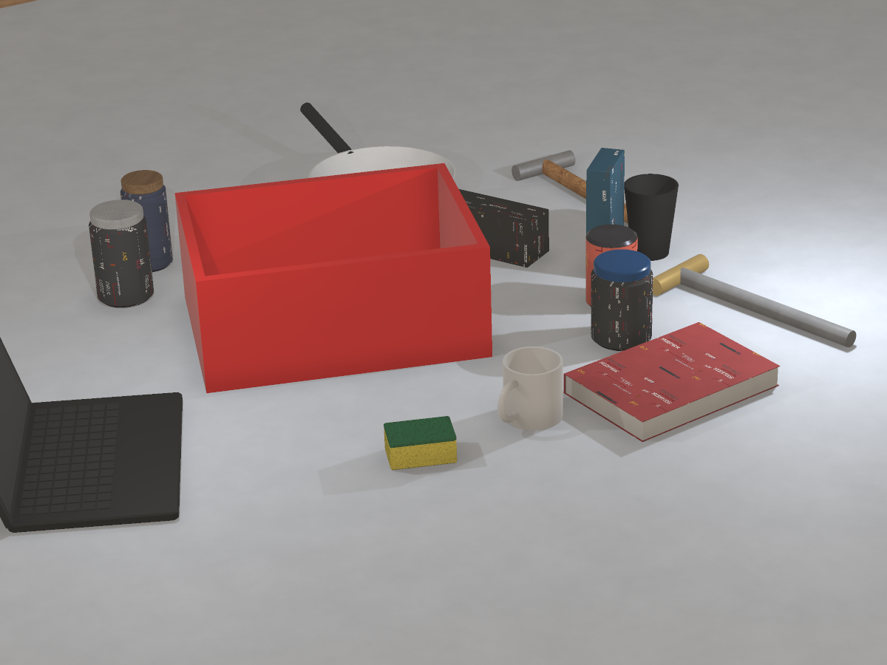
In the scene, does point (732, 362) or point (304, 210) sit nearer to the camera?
point (732, 362)

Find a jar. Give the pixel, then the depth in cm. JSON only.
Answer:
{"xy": [120, 253], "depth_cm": 302.7}

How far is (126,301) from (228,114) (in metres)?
0.770

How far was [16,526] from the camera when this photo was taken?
2.537 m

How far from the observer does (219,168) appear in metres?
3.528

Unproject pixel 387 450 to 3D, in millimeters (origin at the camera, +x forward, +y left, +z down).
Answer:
(2657, 71, 150)

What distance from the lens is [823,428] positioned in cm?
270.4

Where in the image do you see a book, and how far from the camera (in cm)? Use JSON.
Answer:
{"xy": [670, 380], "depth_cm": 276.6}

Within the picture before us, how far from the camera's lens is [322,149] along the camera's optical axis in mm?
3586

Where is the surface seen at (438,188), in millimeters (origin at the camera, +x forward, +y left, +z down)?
(3083, 7, -213)

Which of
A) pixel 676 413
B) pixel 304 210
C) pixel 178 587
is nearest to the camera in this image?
pixel 178 587

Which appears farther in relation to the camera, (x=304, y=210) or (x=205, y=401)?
(x=304, y=210)

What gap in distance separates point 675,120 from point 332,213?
84.0 centimetres

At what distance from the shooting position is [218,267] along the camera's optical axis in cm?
307.2

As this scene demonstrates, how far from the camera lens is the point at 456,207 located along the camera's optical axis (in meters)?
2.960

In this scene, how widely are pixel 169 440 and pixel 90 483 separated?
5.35 inches

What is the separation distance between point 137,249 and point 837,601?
1.197m

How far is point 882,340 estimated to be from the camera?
114.69 inches

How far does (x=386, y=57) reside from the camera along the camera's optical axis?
3.981 m
